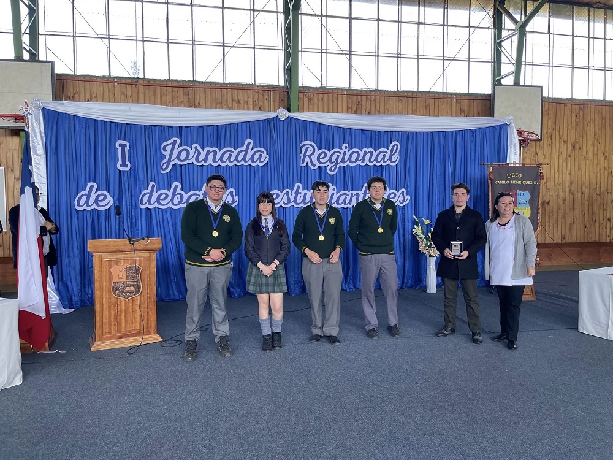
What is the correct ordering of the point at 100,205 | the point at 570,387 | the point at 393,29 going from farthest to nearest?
the point at 393,29 → the point at 100,205 → the point at 570,387

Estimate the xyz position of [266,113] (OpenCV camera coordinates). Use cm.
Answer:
(-56, -162, 591)

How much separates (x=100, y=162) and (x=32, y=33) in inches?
106

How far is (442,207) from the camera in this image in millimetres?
6609

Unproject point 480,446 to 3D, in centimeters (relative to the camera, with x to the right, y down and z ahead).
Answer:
(88, 109, 213)

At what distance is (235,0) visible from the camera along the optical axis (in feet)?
24.3

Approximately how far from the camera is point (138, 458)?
2.04m

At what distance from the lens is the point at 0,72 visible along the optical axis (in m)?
5.88

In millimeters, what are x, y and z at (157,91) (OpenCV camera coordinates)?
(-2404, -2246, 6859)

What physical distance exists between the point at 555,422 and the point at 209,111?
502cm

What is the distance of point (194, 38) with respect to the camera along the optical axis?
23.9 ft

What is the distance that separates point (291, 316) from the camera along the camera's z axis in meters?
4.79

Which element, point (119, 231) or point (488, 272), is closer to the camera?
point (488, 272)

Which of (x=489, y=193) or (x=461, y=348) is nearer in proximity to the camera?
(x=461, y=348)

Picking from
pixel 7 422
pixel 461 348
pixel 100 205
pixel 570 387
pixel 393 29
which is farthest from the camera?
pixel 393 29

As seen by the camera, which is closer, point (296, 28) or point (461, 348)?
point (461, 348)

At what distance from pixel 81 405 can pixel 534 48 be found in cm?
953

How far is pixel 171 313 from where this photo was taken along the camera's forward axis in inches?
195

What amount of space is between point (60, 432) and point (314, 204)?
2493mm

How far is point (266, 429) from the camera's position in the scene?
231 cm

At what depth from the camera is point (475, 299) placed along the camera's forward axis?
12.7ft

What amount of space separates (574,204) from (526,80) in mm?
2628

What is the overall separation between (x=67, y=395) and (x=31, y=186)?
6.39 ft
